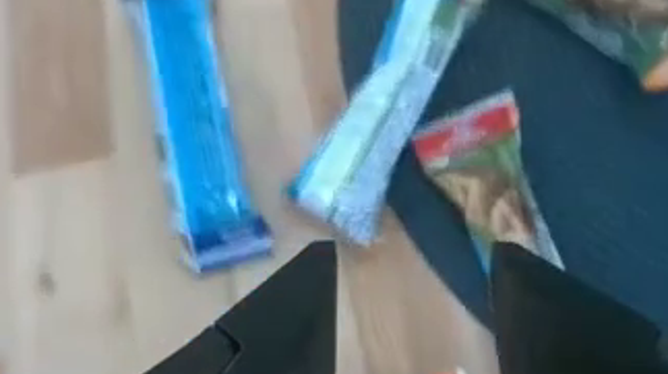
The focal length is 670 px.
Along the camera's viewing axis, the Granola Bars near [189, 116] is 11 inches out.
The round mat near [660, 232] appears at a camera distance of 10 inches.
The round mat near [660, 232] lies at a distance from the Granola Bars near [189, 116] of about 7 inches.
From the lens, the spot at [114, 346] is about 11 inches away.
